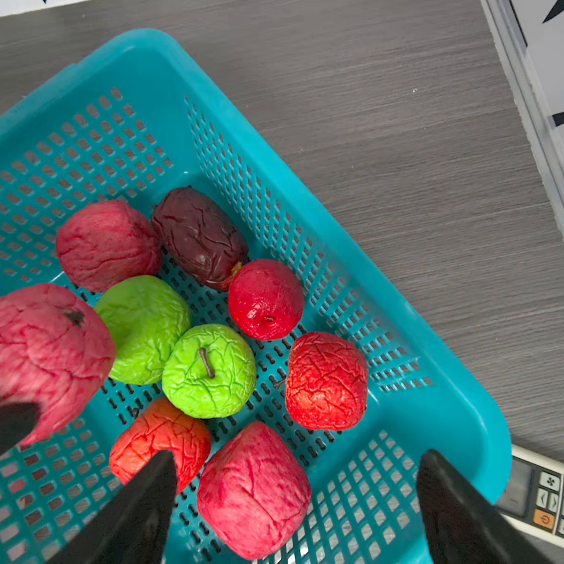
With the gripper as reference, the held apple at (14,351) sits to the left.
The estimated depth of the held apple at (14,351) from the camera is twelve centimetres.
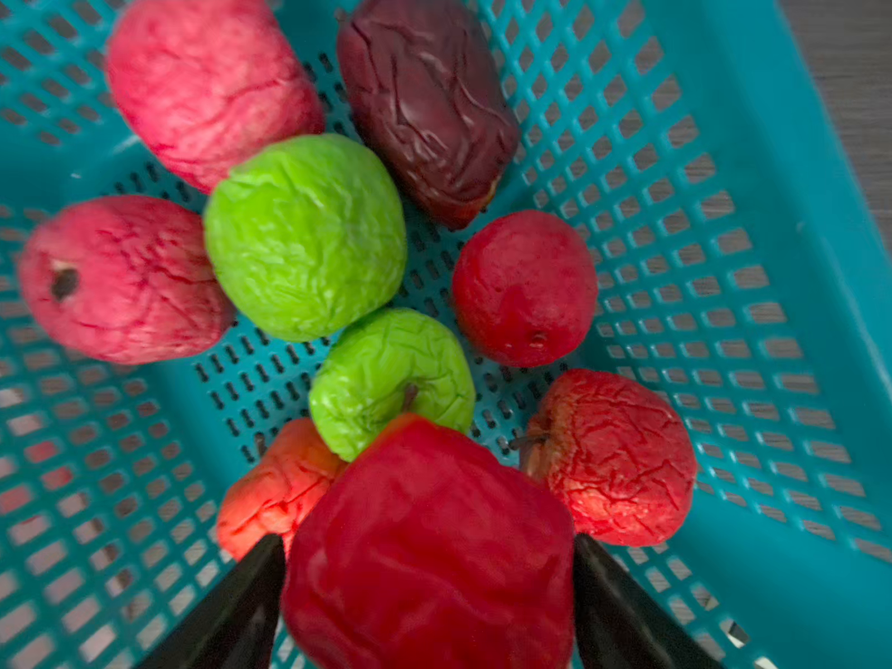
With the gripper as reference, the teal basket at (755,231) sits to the right.
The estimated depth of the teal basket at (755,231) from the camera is nine centimetres.
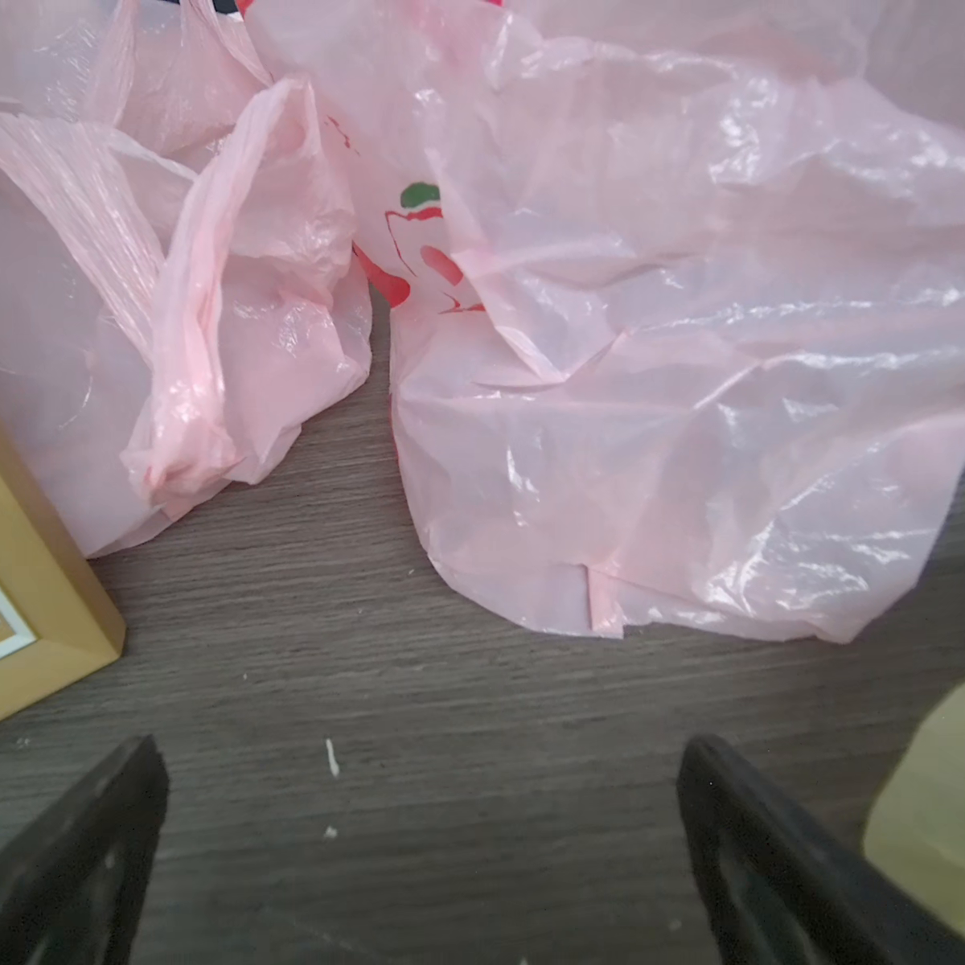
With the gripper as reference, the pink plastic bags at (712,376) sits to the right.
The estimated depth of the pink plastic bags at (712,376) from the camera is fourteen centimetres.
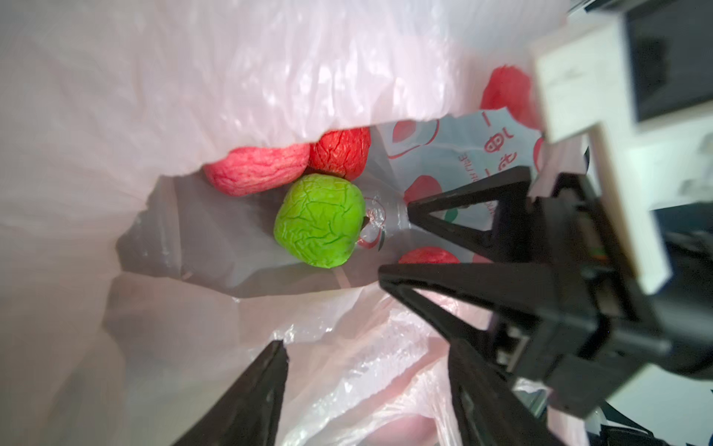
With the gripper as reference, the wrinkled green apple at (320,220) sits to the left.
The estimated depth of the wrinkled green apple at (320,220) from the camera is fifteen centimetres.
